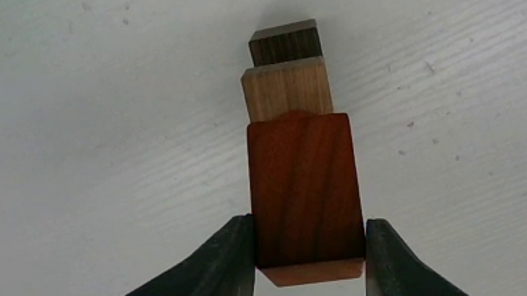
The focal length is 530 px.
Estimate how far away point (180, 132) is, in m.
0.266
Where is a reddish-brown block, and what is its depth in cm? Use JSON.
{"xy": [305, 193], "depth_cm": 14.8}
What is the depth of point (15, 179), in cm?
27.1
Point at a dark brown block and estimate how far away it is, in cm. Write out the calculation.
Location: (284, 42)
Edge pixels: (251, 50), (319, 37)
Span in pixels = √((319 − 251)² + (50 − 37)²) = 69 px
Actual span ≈ 2.9 cm
Depth = focal length × actual span / span in pixels = 530 × 2.9 / 69 = 22.3 cm
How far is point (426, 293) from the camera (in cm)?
8.8
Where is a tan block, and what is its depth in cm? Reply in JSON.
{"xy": [287, 89], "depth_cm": 18.7}
